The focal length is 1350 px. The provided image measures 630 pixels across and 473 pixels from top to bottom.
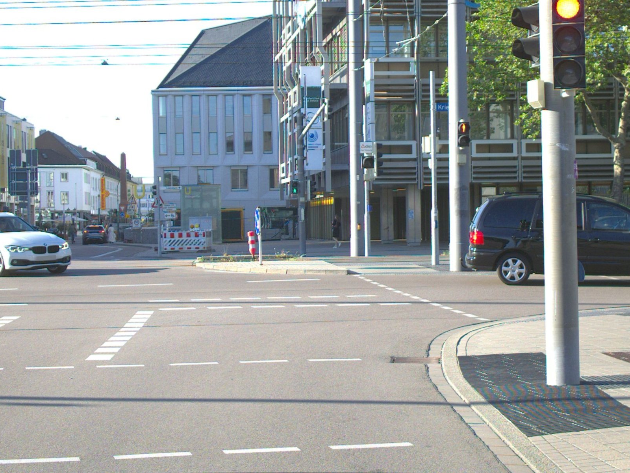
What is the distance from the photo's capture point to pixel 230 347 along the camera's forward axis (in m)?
14.9

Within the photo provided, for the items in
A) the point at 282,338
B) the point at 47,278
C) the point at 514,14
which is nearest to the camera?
the point at 282,338

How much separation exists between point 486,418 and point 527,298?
13.0 m

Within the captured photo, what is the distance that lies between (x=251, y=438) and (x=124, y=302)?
13.3 meters

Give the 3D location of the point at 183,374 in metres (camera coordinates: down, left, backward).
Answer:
(1.27, 1.22, -12.51)

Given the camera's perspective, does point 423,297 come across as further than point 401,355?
Yes

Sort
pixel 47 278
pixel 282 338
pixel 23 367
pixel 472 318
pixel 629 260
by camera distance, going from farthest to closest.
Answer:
pixel 47 278 > pixel 629 260 > pixel 472 318 > pixel 282 338 > pixel 23 367

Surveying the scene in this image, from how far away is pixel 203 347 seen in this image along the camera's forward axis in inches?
587

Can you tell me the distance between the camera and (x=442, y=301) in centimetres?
2201

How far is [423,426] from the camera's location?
31.4 feet

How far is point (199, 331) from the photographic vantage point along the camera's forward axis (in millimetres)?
17042

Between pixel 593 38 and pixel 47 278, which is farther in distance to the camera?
pixel 593 38

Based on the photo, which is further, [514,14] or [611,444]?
[514,14]

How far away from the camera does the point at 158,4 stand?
34.0 meters

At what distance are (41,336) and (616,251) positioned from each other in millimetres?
12675

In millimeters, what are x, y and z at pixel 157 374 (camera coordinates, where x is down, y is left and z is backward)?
(1276, 1475, -12584)

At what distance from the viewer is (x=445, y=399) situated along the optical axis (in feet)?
36.1

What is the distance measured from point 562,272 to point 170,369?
1396cm

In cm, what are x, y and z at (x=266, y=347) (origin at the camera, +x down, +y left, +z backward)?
(121, 54, -1487)

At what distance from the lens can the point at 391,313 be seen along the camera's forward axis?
19704mm

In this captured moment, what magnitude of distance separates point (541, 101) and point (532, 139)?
97.3 inches

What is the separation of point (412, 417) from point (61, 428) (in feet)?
8.39

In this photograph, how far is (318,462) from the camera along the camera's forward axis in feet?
27.1
